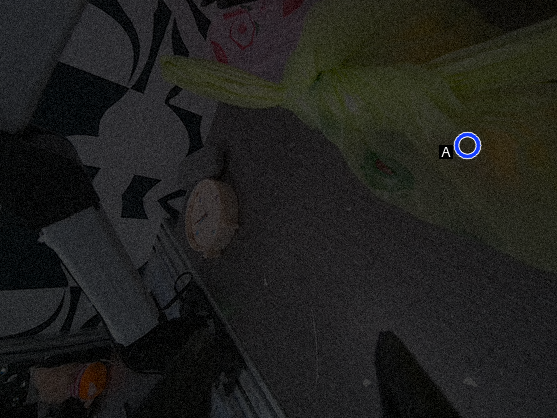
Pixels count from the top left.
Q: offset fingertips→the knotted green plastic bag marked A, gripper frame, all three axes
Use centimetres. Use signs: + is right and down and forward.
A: +8.5, -3.2, +8.3
